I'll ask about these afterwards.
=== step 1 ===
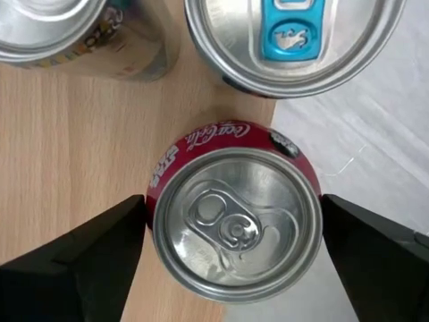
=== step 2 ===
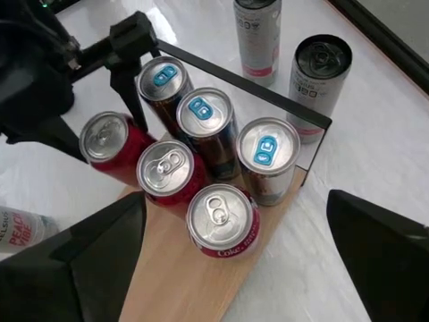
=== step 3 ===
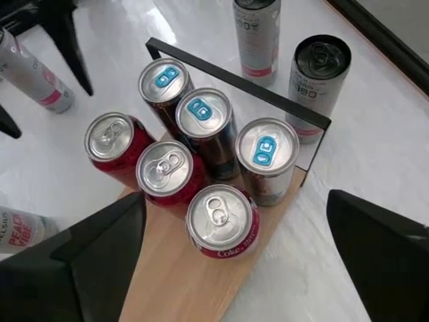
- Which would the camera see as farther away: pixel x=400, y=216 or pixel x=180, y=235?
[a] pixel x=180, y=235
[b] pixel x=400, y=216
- a
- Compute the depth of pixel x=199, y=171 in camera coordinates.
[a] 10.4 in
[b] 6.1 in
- a
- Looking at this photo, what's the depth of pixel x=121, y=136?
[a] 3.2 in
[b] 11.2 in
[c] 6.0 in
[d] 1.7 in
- b
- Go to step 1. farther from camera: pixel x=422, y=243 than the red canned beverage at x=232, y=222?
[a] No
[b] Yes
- a
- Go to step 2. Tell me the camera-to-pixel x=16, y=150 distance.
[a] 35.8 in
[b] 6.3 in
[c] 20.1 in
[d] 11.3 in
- c
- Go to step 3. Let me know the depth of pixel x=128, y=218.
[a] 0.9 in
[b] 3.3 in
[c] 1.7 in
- b
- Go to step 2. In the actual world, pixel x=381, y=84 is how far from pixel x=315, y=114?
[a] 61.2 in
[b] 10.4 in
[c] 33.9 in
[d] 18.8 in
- b
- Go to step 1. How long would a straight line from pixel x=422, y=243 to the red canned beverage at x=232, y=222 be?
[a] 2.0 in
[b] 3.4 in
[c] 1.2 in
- a
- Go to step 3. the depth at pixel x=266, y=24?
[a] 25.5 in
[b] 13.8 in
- b
